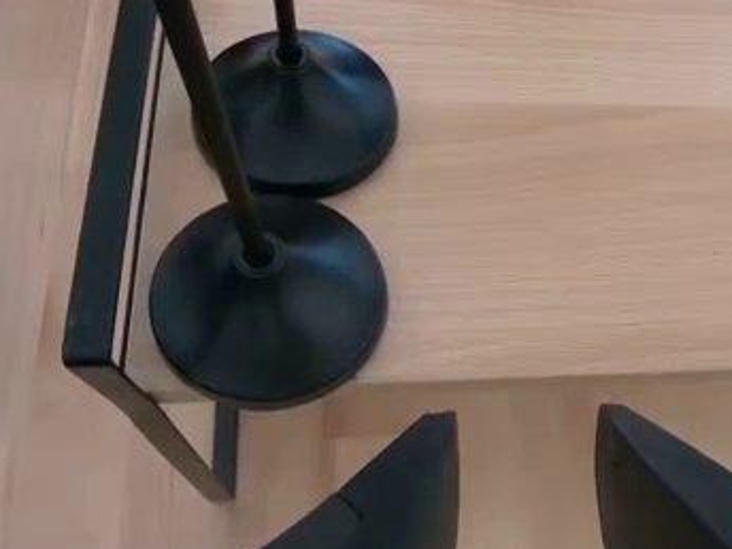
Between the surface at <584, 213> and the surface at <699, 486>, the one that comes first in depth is the surface at <699, 486>.
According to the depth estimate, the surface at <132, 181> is 19.8 cm from the camera.
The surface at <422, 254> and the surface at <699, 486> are 15.9 cm apart.
